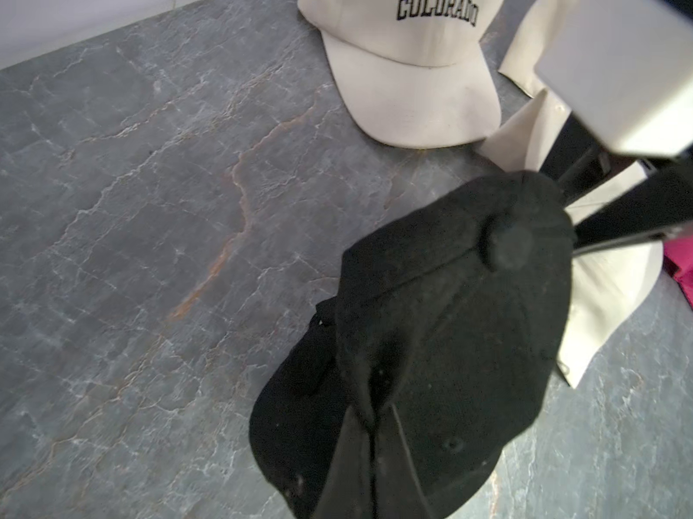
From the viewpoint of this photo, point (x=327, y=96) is 10.2 in away.
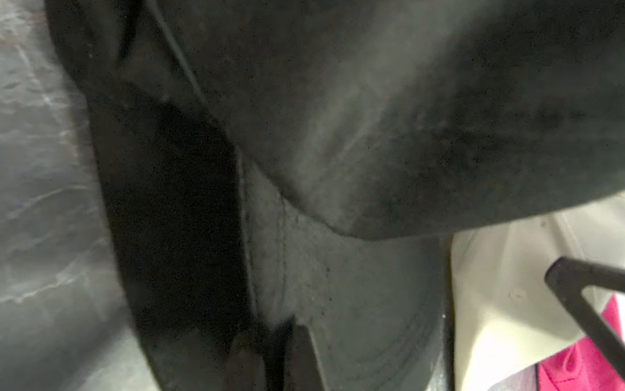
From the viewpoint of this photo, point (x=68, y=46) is 3.3 in away.
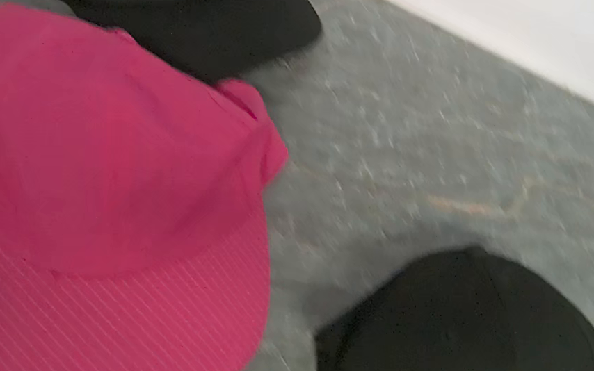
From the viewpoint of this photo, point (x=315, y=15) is 16.2 in away.
